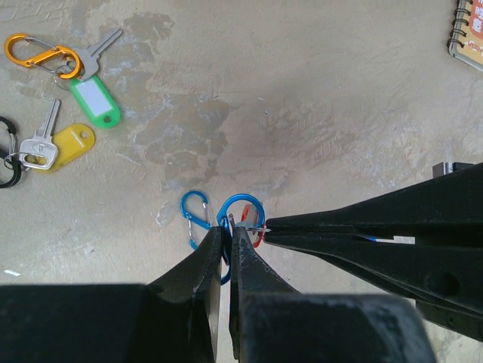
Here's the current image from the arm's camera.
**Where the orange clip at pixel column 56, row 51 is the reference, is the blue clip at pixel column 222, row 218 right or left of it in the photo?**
right

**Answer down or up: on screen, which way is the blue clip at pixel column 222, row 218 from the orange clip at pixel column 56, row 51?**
down

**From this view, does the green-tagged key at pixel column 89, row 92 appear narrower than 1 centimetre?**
no

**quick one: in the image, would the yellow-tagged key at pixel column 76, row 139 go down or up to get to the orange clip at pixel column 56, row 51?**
up

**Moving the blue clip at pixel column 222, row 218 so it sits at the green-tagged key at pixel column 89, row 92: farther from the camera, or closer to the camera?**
farther

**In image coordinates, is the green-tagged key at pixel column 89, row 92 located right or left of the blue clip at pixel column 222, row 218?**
left

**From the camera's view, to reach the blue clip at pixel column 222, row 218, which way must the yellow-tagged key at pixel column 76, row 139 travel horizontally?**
right

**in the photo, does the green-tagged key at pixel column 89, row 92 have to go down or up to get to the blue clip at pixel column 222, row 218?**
down

